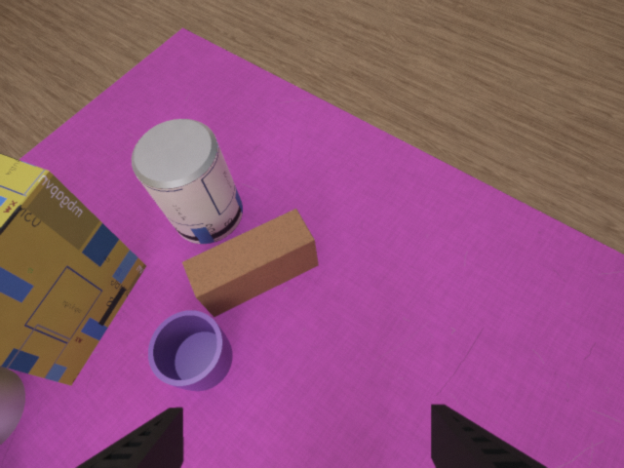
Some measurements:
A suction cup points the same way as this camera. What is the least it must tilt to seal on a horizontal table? approx. 28 degrees
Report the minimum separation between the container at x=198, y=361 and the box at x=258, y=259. approx. 8 mm
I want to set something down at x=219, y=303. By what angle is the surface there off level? approx. 90 degrees
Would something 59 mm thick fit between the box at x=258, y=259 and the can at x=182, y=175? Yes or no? no
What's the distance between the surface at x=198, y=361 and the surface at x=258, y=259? approx. 109 mm
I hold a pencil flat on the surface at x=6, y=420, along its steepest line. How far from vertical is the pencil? approx. 6 degrees
